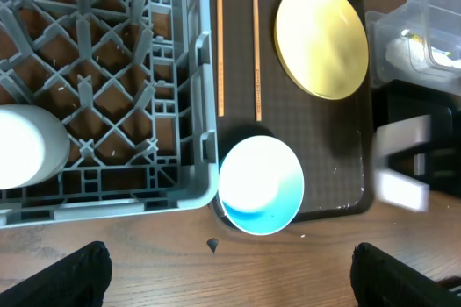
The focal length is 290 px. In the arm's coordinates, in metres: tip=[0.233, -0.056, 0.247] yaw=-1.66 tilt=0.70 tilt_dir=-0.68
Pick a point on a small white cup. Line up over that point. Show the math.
Small white cup: pixel (7, 143)
Going straight down, the gripper lands at: (145, 216)
Gap right in the image ~ -0.097 m
Gap up in the image ~ 0.053 m
Image right, in the arm's axes = (cos(yaw), sin(yaw)) = (cos(-1.66), sin(-1.66)) = (-0.089, -0.996)
Image up, in the arm's axes = (-sin(yaw), cos(yaw)) = (0.996, -0.089)
Move = gap right * image right + gap up * image up = -0.097 * (-0.089, -0.996) + 0.053 * (0.996, -0.089) = (0.061, 0.092) m
Target = tip + move = (0.233, -0.056) + (0.061, 0.092) = (0.294, 0.036) m
Length of the move = sqrt(0.061**2 + 0.092**2) = 0.110 m
Lined up already (within 0.02 m)? 0.110 >= 0.02, so no
